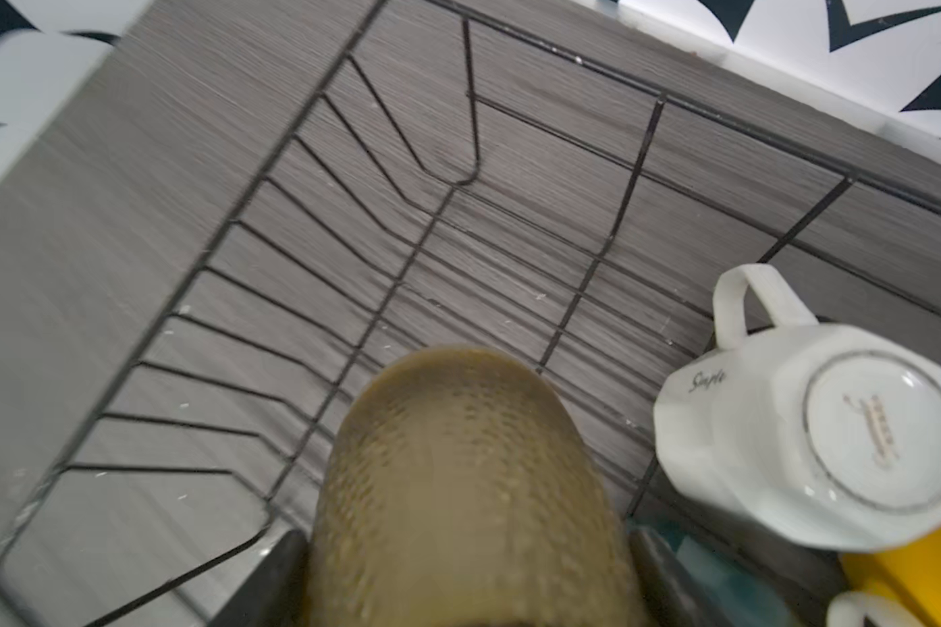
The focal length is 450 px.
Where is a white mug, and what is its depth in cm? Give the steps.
Location: (813, 430)
Opposite edges: (774, 531), (876, 335)
Size in pixels = √((876 - 774)² + (531 - 335)²) = 221 px
True size ≈ 7.4 cm
Distance = focal length × true size / size in pixels = 450 × 7.4 / 221 = 15.1 cm
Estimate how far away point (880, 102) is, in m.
0.33
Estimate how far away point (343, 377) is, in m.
0.32
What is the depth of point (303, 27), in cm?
40.8
